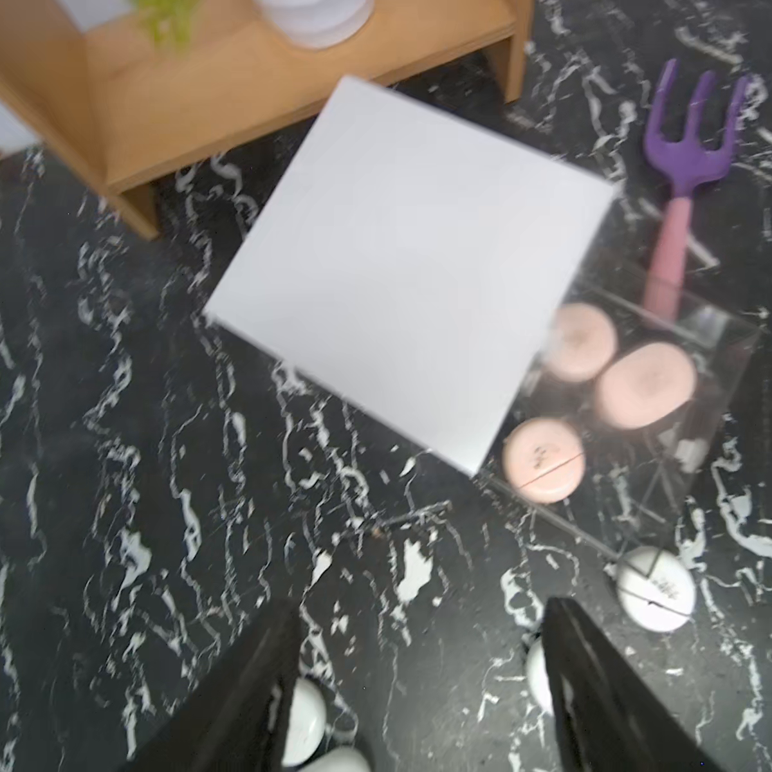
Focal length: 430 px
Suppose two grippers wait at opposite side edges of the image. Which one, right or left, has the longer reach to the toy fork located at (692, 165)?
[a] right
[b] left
[b] left

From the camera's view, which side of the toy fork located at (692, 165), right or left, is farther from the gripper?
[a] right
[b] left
[a] right

